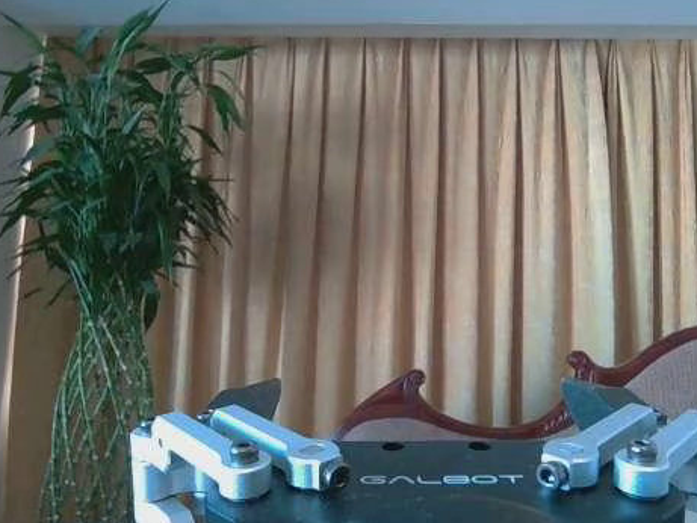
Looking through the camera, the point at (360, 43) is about 2.73 m away.
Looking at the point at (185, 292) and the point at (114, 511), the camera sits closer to the point at (114, 511).
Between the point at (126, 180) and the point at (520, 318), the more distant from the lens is the point at (520, 318).
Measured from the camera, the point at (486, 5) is 2.26 m away.
